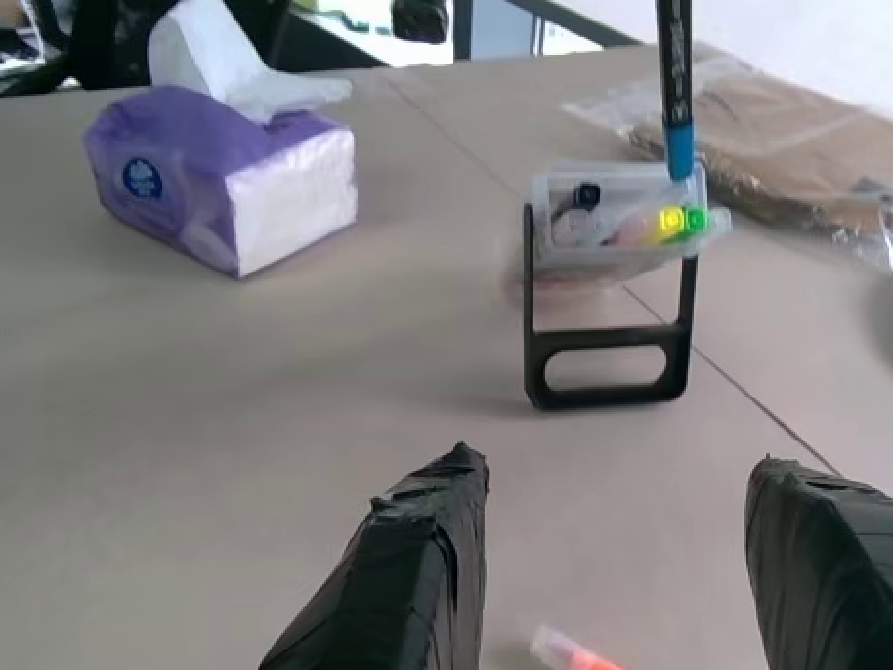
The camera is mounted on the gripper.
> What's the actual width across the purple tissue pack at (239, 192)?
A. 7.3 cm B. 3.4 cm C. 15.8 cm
A
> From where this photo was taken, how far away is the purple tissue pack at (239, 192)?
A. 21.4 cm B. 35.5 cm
B
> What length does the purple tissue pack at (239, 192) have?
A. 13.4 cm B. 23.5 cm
A
